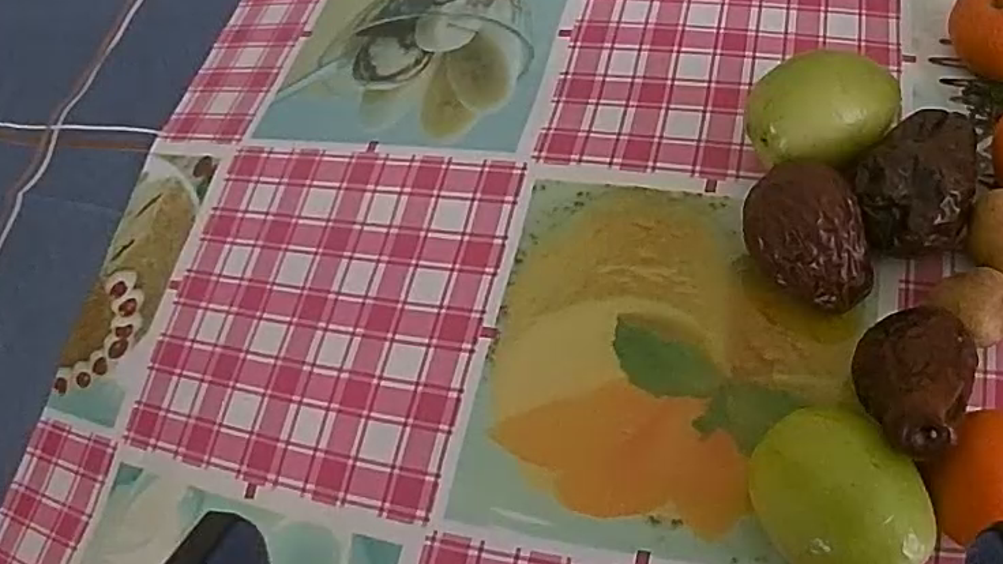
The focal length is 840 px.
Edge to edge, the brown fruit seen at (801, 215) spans 0.033 meters.
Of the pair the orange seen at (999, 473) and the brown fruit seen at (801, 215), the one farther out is the brown fruit.
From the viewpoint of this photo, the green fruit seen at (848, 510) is 0.183 meters away.
